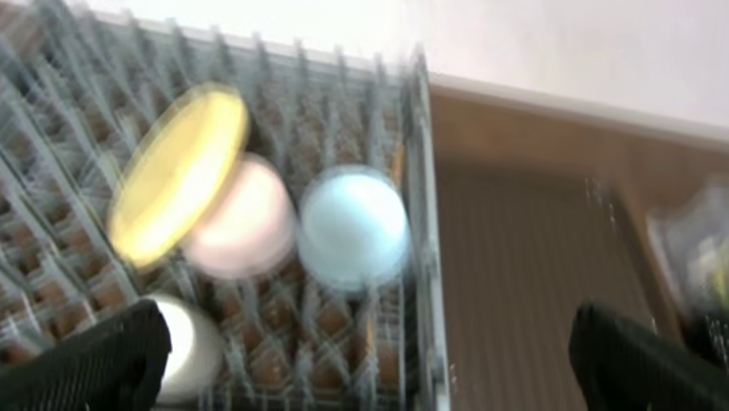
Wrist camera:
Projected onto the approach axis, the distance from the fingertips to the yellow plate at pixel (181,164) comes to 0.270 m.
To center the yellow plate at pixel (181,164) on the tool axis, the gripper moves 0.159 m left and 0.087 m down.
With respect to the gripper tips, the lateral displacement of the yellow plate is 0.159 m left.
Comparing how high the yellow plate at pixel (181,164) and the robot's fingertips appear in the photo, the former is higher.
